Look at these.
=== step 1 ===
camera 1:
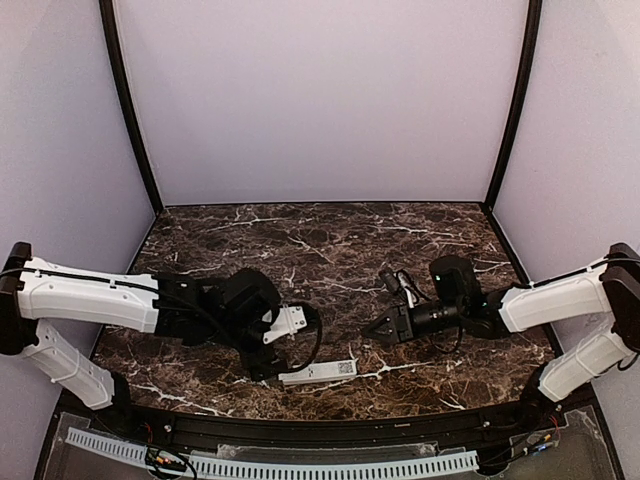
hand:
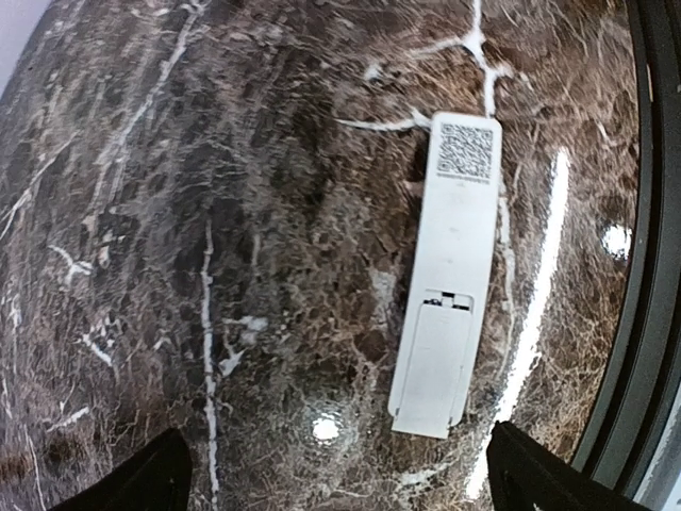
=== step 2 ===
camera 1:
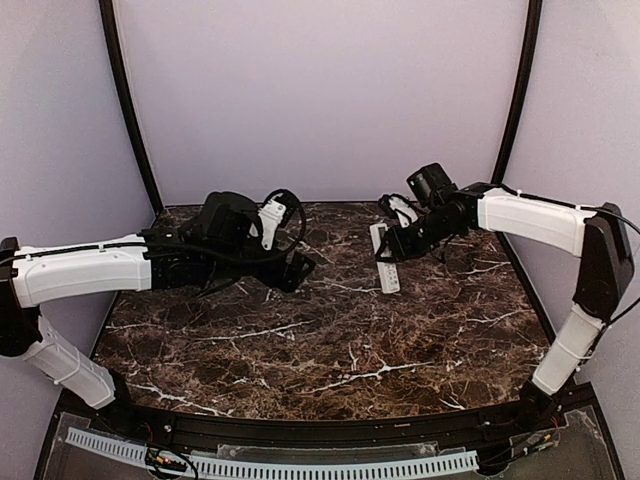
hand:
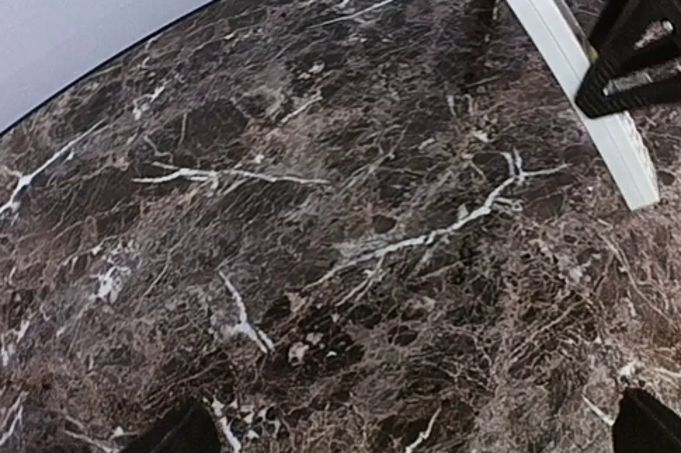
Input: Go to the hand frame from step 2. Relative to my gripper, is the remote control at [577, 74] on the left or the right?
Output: right
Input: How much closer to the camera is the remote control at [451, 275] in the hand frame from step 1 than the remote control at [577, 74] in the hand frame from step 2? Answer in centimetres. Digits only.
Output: 6.3
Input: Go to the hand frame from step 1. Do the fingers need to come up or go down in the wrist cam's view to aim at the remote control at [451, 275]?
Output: up
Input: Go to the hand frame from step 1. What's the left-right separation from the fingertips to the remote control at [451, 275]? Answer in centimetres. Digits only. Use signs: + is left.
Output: -5.1
